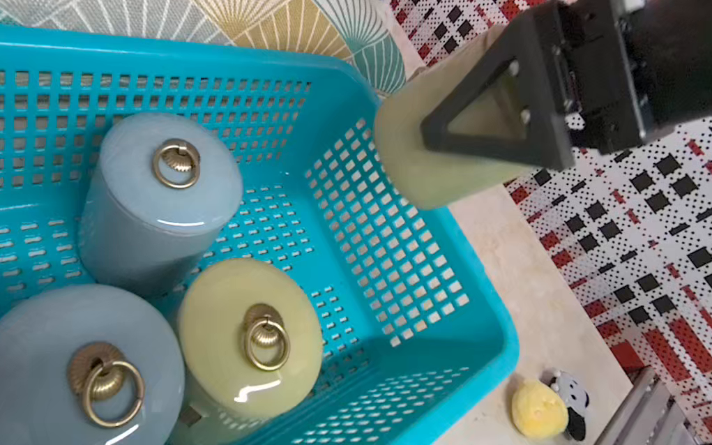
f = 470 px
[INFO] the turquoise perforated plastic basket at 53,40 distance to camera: 23.0 cm
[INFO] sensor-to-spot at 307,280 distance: 39.1 cm
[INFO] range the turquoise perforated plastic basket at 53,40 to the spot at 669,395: 78.7 cm
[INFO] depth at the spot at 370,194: 40.2 cm
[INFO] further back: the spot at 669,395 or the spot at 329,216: The spot at 669,395
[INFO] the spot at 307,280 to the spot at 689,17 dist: 28.8 cm
